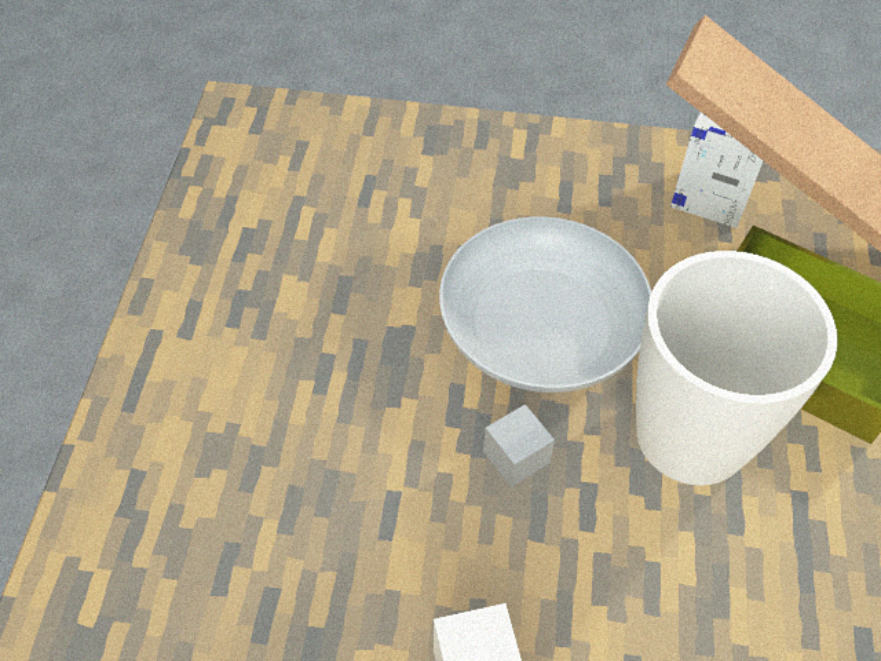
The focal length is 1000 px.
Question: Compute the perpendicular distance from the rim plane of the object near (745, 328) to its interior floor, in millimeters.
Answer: 113

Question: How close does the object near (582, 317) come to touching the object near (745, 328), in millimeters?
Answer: 13

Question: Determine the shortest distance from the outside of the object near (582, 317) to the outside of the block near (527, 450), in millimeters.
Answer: 13

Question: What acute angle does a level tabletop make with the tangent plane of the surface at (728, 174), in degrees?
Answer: 90

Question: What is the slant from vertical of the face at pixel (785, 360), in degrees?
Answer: 6

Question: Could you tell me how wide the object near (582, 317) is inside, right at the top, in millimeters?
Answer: 131

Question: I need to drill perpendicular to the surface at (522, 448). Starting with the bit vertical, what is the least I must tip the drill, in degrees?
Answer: 1

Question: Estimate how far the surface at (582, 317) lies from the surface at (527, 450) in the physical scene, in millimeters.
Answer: 124

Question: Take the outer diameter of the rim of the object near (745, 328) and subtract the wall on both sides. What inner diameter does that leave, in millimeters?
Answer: 87

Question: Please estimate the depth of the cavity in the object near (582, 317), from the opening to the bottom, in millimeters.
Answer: 27

